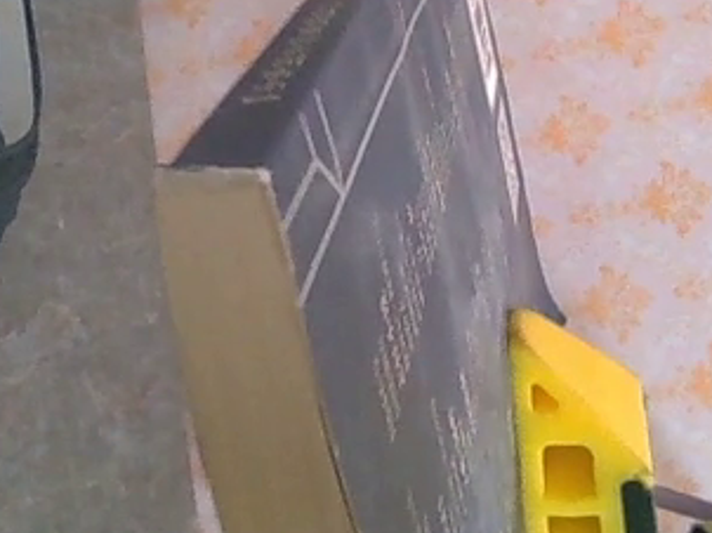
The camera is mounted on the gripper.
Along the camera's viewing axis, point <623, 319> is 711 millimeters out.
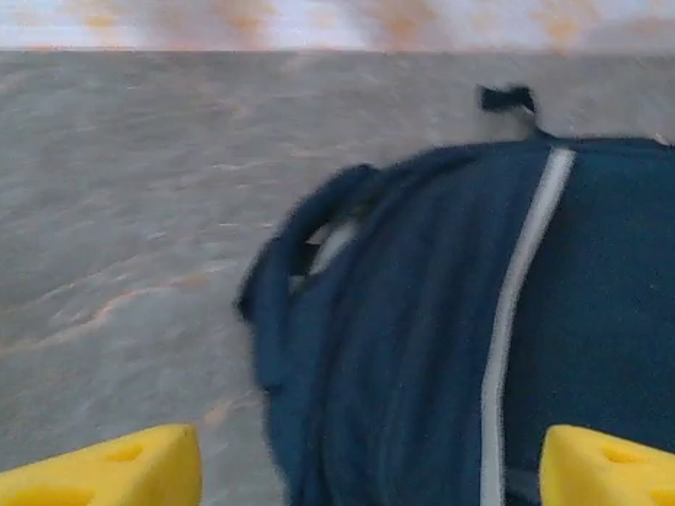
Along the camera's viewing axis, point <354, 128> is 473 millimeters out.
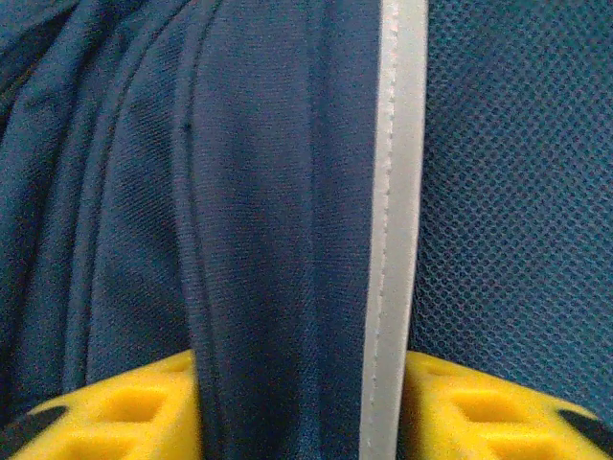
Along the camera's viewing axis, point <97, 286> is 101 millimeters out.
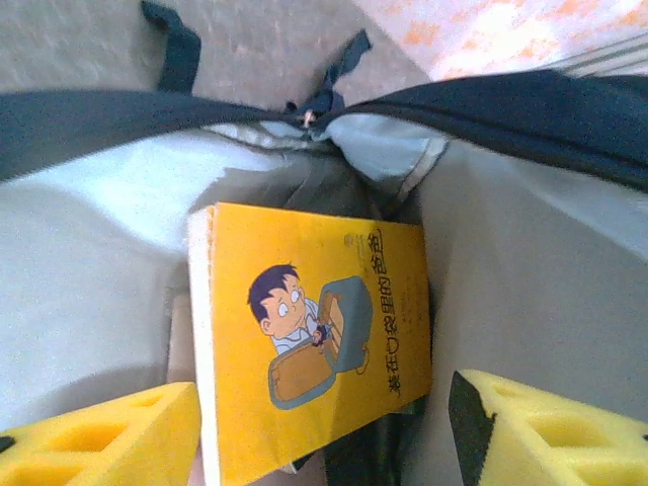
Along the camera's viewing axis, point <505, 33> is 564 millimeters out.
